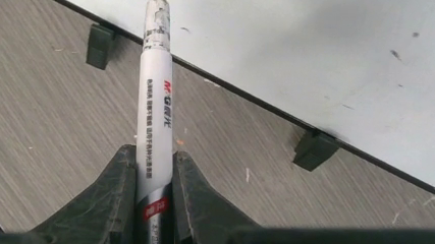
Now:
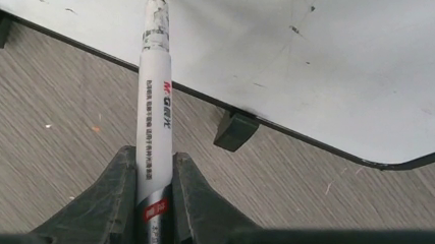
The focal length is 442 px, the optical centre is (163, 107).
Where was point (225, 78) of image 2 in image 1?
[316, 99]
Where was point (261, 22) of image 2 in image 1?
[364, 46]
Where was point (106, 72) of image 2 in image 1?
[196, 92]
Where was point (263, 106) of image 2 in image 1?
[346, 128]
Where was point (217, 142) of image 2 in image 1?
[296, 162]
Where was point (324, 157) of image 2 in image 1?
[392, 187]
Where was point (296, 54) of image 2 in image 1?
[391, 77]
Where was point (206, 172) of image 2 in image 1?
[278, 192]
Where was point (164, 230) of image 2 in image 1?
moved
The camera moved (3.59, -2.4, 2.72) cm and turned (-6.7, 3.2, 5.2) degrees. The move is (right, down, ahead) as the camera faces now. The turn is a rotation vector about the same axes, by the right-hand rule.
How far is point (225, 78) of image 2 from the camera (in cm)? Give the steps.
In image 1: (316, 99)
Lens distortion: small
With the camera's turn undone = (316, 99) rotated by (6.7, -3.2, -5.2) degrees = (287, 35)
Parallax in x = 287 - 225 = 62 px
Pixels from centre = 287 - 163 = 124 px
Depth = (focal length × move right - pixels from centre × move ahead) / parallax = (442 × 3.59 - 124 × 2.72) / 62 = (1586.78 - 337.28) / 62 = 1249.5 / 62 = 20.2 cm
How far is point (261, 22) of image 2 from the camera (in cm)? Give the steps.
In image 1: (364, 46)
Lens distortion: small
With the camera's turn undone = (364, 46) rotated by (6.7, -3.2, -5.2) degrees = (331, -23)
Parallax in x = 331 - 261 = 70 px
Pixels from centre = 331 - 163 = 168 px
Depth = (focal length × move right - pixels from centre × move ahead) / parallax = (442 × 3.59 - 168 × 2.72) / 70 = (1586.78 - 456.96) / 70 = 1129.82 / 70 = 16.1 cm
